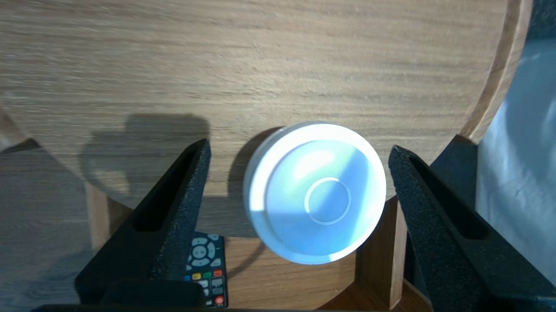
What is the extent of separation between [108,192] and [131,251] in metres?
0.13

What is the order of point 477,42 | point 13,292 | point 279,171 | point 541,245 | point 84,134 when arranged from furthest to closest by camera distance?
point 13,292, point 541,245, point 477,42, point 84,134, point 279,171

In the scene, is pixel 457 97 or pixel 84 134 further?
pixel 457 97

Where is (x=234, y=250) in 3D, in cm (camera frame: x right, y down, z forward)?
(-4.8, 10.2, 30.5)

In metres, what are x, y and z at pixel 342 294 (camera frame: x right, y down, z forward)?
(0.076, 0.166, 0.336)

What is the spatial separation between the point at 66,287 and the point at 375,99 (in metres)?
0.89

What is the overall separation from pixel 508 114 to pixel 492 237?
0.55 metres

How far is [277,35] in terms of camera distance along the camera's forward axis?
0.608 ft

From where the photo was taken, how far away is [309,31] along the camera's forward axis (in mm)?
189

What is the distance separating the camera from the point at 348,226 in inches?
5.80

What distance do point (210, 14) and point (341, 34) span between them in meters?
0.09

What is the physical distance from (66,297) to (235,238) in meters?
0.72

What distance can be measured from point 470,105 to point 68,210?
857 mm

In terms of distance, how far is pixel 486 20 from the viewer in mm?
219

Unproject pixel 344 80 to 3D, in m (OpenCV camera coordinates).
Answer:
(0.046, -0.054, 0.200)

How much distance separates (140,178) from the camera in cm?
17.8

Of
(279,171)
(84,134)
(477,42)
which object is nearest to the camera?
(279,171)

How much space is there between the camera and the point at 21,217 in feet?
2.27

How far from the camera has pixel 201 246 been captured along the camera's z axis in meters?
0.28

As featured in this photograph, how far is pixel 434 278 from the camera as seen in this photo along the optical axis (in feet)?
0.27

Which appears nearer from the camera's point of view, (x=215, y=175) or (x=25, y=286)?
(x=215, y=175)

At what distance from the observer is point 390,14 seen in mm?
201

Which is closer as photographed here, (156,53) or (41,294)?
(156,53)
